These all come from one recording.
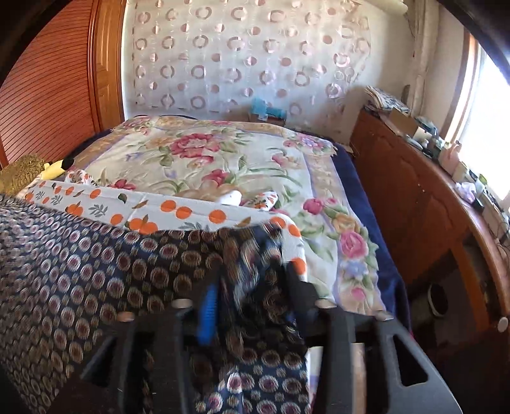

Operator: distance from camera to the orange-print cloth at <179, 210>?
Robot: 9.0 inches or so.
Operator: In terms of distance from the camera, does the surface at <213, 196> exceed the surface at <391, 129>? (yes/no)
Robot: no
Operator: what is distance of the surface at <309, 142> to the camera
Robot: 42.6 inches.
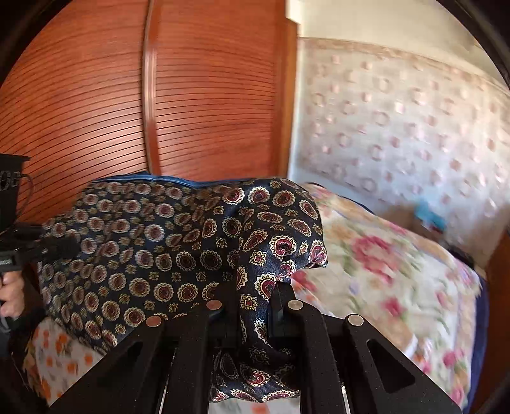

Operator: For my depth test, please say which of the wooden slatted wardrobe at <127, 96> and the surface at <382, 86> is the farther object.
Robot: The surface at <382, 86> is deeper.
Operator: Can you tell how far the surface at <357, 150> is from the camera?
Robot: Roughly 59.9 inches.
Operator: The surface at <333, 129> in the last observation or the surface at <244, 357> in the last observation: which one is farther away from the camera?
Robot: The surface at <333, 129> in the last observation, I'd say.
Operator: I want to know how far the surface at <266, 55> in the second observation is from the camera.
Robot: 32.0 inches, roughly.
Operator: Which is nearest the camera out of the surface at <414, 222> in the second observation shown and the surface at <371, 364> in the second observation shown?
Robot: The nearer one is the surface at <371, 364> in the second observation shown.
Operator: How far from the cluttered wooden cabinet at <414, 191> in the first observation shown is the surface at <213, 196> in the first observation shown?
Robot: roughly 43.9 inches
